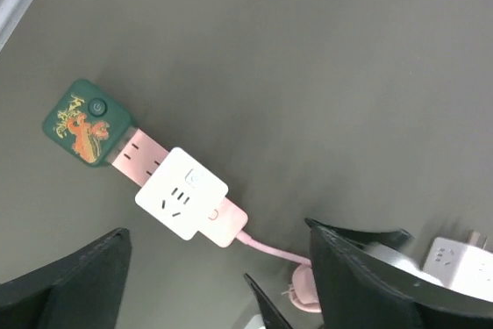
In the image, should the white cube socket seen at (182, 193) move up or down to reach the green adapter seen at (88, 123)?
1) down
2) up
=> 2
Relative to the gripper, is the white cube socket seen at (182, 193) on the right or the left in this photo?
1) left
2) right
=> 1
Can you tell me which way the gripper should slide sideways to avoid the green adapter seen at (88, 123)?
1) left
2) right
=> 2
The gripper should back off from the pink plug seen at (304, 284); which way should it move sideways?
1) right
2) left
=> 2
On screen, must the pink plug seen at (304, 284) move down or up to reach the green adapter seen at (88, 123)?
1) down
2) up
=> 2
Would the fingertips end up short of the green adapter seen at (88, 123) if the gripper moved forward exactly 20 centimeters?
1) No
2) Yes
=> 1
